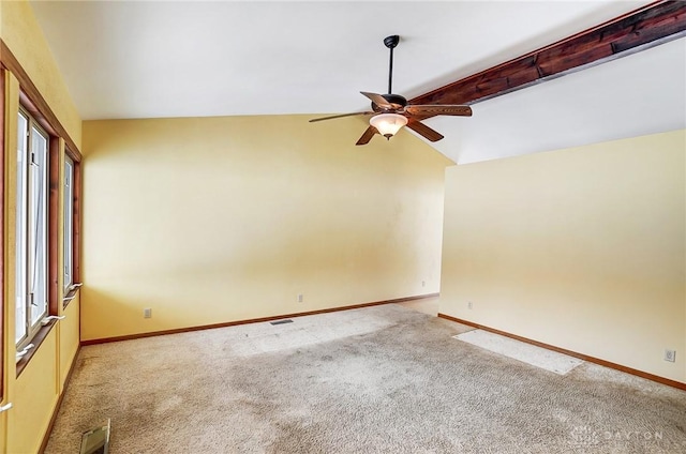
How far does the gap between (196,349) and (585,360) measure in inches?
169

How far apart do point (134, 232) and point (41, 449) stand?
247cm

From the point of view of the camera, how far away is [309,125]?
529 centimetres

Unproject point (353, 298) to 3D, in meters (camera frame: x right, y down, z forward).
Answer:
(0.17, 1.22, 5.84)

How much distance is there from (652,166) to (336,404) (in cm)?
372

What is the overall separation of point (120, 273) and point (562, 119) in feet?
18.6

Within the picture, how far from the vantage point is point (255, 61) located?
2.98 meters

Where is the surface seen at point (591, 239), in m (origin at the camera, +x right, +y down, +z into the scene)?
(2.75, 0.14, 3.79)

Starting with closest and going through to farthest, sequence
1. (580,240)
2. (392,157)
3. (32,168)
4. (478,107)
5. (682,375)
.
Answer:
(32,168)
(682,375)
(580,240)
(478,107)
(392,157)

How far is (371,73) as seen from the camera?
3576 mm

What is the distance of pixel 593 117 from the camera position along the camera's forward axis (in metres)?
4.00

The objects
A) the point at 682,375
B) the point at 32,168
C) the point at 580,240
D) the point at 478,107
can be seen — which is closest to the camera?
the point at 32,168

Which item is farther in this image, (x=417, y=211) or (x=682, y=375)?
(x=417, y=211)

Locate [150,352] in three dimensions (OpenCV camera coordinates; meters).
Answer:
(-2.07, 1.36, 3.69)

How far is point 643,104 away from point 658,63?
565mm

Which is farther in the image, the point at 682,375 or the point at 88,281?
the point at 88,281

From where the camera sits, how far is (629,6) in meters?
2.53

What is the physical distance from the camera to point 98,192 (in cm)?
389

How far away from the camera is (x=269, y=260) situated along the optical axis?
4969 mm

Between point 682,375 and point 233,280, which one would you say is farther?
point 233,280

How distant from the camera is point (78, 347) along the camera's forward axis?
371 centimetres

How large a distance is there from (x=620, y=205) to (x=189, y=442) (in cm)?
440

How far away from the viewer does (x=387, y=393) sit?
288 centimetres
